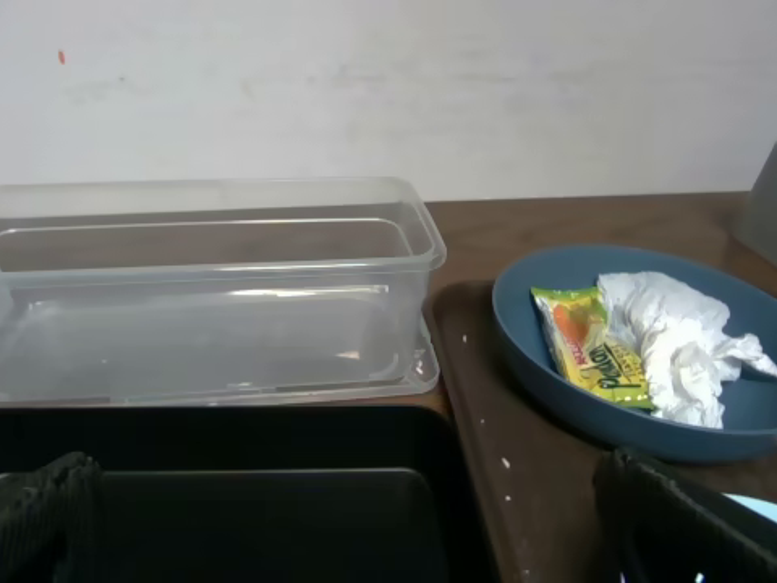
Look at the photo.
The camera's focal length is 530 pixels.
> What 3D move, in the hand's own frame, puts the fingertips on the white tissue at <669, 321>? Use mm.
right: 221 mm, then down: 103 mm, then forward: 242 mm
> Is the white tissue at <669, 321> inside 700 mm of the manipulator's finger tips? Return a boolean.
true
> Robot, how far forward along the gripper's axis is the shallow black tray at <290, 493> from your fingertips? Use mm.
136 mm
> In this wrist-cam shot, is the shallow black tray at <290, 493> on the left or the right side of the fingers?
left
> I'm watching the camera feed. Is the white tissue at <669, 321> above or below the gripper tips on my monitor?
above
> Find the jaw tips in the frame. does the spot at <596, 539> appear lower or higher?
lower
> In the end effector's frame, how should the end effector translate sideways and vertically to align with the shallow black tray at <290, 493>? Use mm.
left: 30 mm, then down: 150 mm
